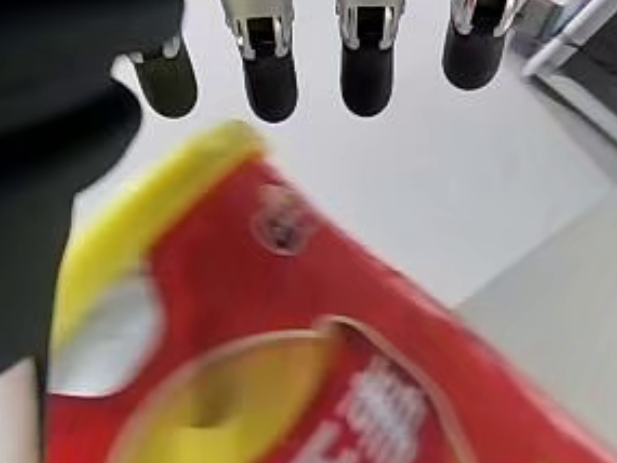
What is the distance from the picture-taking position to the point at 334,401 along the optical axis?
0.105 m

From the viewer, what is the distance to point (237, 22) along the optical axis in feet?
0.508

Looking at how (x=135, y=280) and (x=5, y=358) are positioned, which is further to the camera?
(x=135, y=280)

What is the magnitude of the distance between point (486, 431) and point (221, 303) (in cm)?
4.4

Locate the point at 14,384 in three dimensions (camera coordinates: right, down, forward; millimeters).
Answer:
(-26, 14, 62)

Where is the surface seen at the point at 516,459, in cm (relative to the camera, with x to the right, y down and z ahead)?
(3.1, 3.4, 10.3)

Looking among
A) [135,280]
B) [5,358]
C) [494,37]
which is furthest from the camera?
[494,37]

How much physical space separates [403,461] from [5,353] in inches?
2.55

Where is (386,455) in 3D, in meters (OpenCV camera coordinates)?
(0.012, 0.034, 0.104)

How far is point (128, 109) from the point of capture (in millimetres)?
61

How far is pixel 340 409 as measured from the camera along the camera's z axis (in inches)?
4.13

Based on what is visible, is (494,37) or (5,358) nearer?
(5,358)

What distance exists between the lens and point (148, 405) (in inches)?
4.08

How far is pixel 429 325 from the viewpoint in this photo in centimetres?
10.4

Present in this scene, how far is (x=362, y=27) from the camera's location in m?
0.160

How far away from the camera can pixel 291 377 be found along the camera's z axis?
105 millimetres

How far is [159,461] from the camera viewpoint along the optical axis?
10.3 cm

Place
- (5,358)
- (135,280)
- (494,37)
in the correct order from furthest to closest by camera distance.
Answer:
(494,37) > (135,280) > (5,358)

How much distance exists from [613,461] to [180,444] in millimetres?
65

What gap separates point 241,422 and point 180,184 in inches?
1.46

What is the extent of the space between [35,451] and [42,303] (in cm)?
1.7
